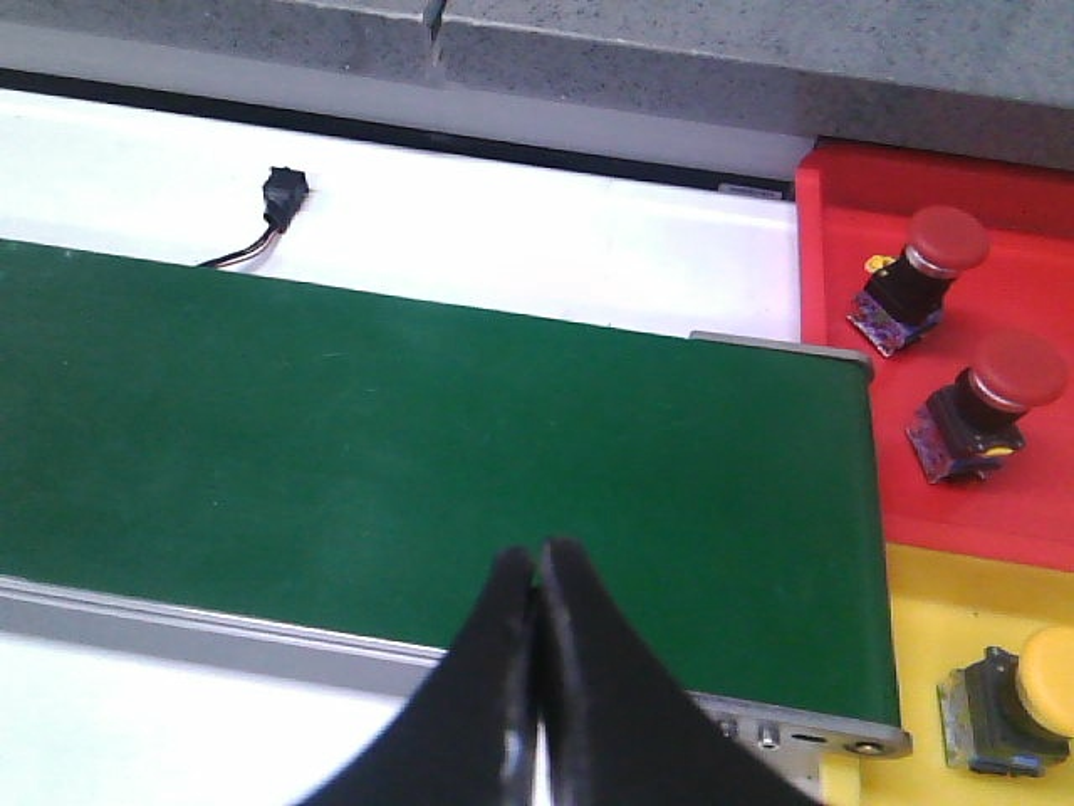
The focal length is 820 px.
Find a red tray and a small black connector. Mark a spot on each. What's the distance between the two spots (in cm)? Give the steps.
Red tray: pixel (860, 192), depth ≈ 49.0 cm
Small black connector: pixel (286, 188), depth ≈ 48.1 cm
Offset across the image ≈ 33.6 cm
Depth offset = 49.0 - 48.1 = 0.9 cm
Distance = sqrt(offset across the image^2 + depth offset^2) = sqrt(33.6^2 + 0.9^2) = 33.6 cm
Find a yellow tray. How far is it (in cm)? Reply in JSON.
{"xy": [960, 605], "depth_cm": 36.3}
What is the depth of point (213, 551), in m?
0.29
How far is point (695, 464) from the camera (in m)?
0.32
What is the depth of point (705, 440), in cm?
33.0
